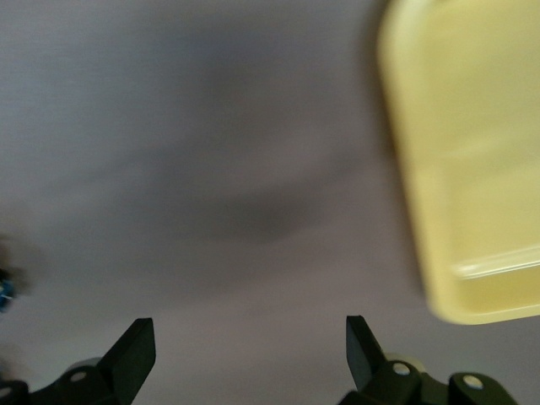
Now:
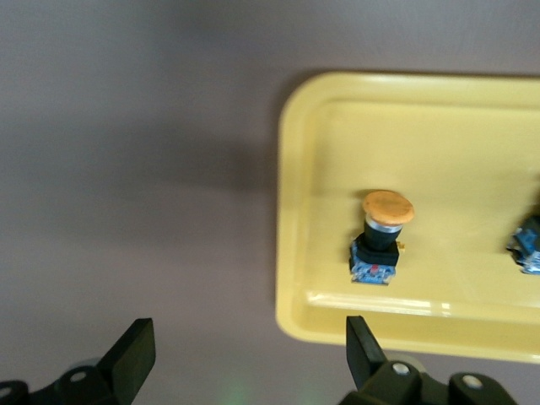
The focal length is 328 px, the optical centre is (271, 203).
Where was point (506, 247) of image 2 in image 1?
out of view
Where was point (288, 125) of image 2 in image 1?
[399, 51]
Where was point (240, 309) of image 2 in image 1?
[380, 309]
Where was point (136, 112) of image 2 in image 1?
[199, 123]
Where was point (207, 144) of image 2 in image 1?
[291, 128]
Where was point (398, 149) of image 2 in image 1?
out of view
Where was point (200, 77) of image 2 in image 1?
[260, 46]
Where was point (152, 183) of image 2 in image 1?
[241, 199]
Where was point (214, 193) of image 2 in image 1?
[316, 184]
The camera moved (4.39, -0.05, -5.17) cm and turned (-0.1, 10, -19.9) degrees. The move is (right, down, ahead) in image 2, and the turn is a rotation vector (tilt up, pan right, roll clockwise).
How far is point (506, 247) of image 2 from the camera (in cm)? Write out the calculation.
In image 1: out of view, so can't triangulate
Estimated depth ≈ 28.3 cm
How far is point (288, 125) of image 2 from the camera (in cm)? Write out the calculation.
In image 1: (399, 51)
Lens distortion: small
With the camera's turn undone = (399, 51) rotated by (0.1, -10, 19.9) degrees = (378, 100)
Parallax in x = 378 - 288 = 90 px
Pixels from centre = 378 - 271 = 107 px
Depth = (focal length × move right - pixels from centre × move ahead) / parallax = (328 × 4.39 - 107 × (-5.17)) / 90 = (1439.92 - (-553.19)) / 90 = 1993.11 / 90 = 22.1 cm
